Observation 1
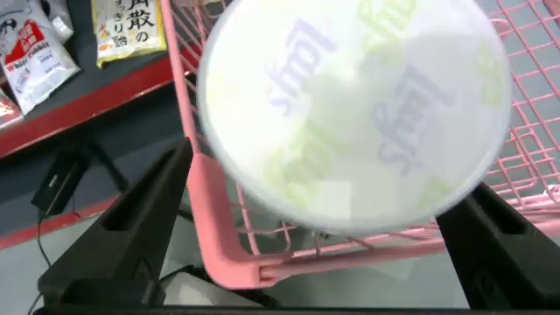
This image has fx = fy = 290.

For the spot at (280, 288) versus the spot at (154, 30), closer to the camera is the spot at (154, 30).
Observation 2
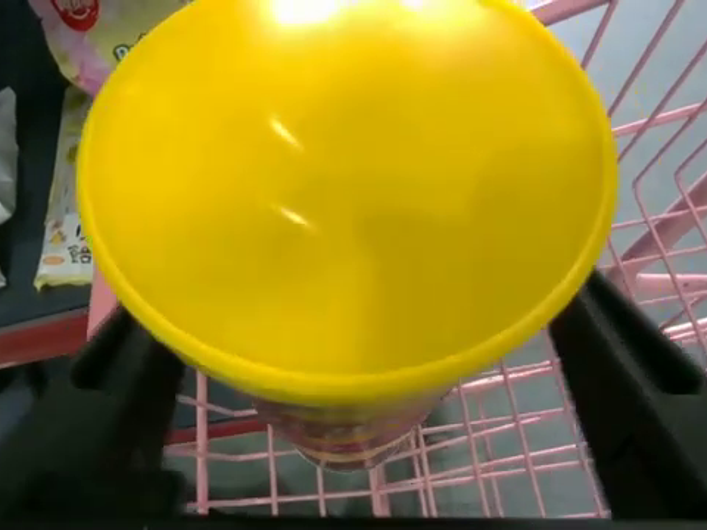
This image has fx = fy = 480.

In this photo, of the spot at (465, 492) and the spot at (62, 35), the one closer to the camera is the spot at (62, 35).
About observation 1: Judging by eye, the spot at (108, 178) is 944 millimetres from the camera.
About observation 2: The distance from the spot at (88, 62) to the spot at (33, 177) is 249 millimetres.
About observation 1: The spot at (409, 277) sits 764 millimetres from the camera.
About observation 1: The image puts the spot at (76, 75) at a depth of 511 millimetres.
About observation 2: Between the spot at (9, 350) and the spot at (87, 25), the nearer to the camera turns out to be the spot at (87, 25).
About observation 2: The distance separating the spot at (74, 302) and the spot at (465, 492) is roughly 621 millimetres.
